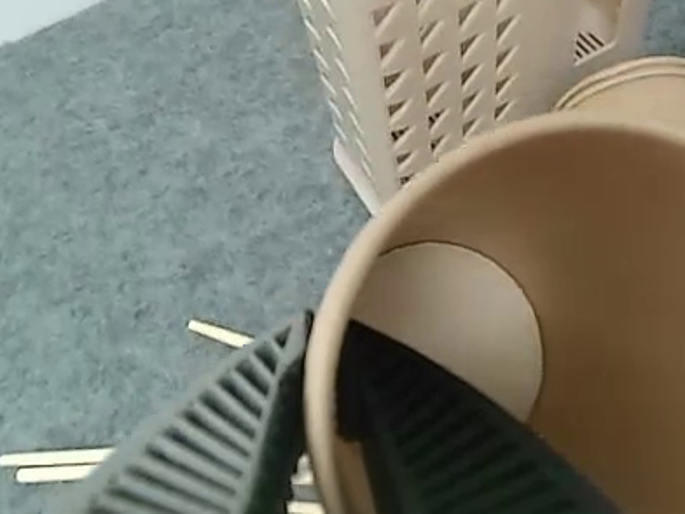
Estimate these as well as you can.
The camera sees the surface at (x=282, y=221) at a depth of 0.377 metres.
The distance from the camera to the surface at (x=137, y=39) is 0.467 metres.
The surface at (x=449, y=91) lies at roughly 0.299 metres from the camera.
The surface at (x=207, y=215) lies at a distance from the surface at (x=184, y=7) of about 0.162 metres.
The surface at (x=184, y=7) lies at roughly 0.476 metres from the camera.
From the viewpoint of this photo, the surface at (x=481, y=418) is 0.105 metres away.
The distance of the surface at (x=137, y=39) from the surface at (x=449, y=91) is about 0.243 metres.
